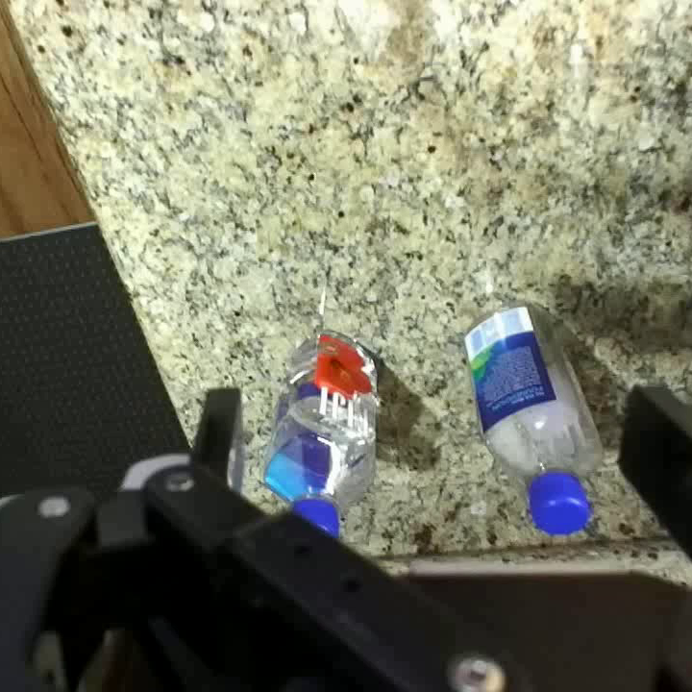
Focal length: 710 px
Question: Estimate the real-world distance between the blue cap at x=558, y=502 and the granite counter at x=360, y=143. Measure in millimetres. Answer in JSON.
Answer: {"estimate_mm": 252}

